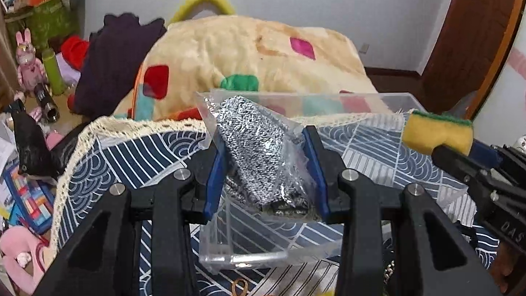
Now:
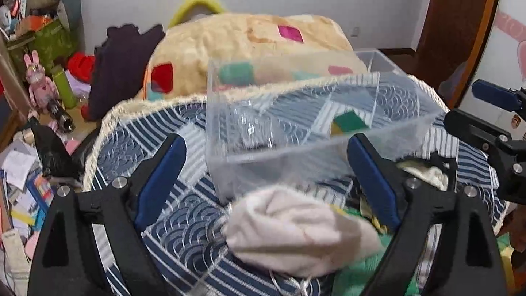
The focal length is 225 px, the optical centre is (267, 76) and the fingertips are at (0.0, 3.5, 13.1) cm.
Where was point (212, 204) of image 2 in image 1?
[201, 274]
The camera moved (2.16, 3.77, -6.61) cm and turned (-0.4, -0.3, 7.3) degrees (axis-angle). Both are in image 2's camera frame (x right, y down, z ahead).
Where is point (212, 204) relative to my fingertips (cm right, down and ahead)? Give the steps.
In image 1: (201, 274)
Lens distortion: too large to triangulate
Depth by eye ≈ 19.3 cm
Right of the camera ≈ -5.5 cm
Down from the camera ≈ 12.8 cm
Offset = (right, down, depth) − fingertips = (-5.5, 12.8, 19.3) − (0.0, 3.5, 13.1) = (-5.5, 9.3, 6.2) cm
Between the fingers? no
